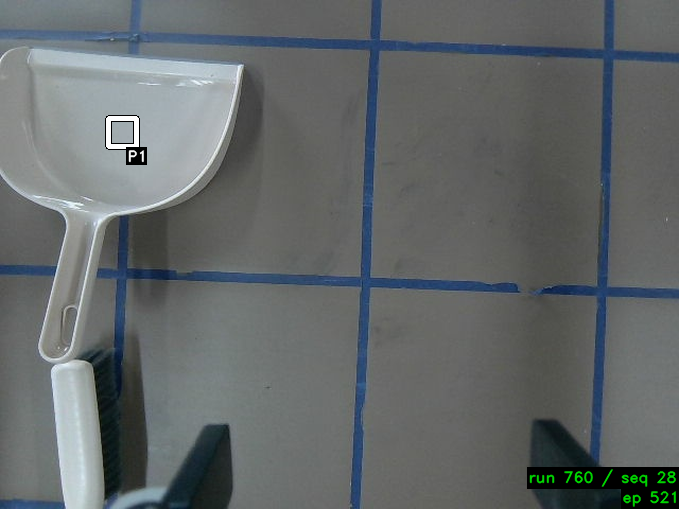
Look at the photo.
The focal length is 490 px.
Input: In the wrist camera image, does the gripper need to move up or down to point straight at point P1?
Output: up
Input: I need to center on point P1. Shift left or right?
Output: left
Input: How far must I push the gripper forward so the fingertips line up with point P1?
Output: 342 mm
